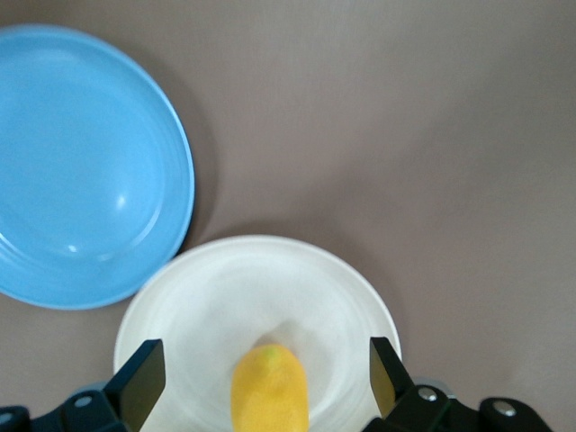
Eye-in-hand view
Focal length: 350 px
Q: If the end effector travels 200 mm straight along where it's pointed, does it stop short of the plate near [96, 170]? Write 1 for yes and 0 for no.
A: 0
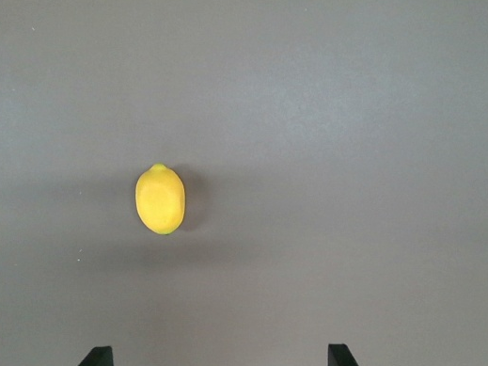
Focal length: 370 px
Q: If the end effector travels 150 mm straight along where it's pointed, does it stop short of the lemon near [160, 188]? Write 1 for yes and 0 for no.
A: 1
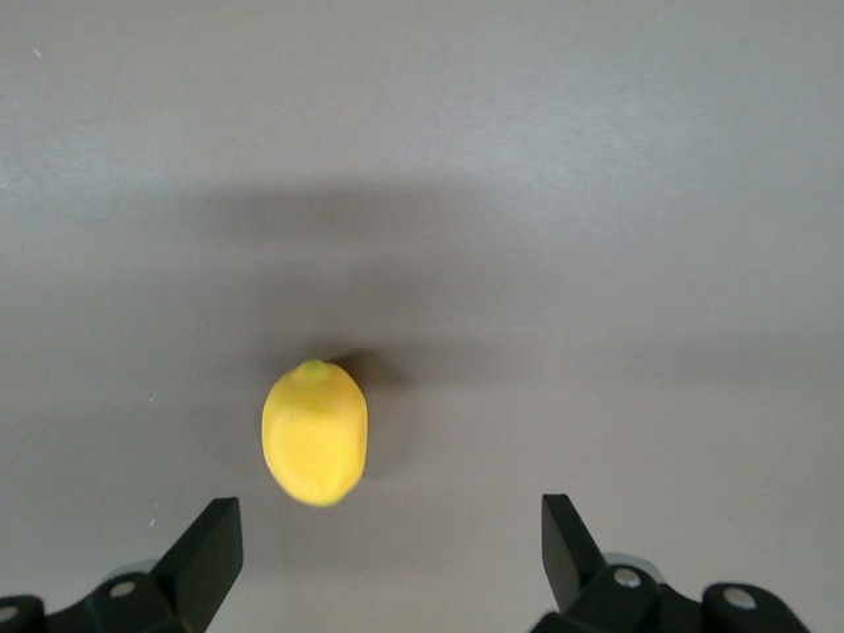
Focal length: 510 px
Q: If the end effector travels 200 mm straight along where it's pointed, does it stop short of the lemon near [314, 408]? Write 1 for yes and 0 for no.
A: 0
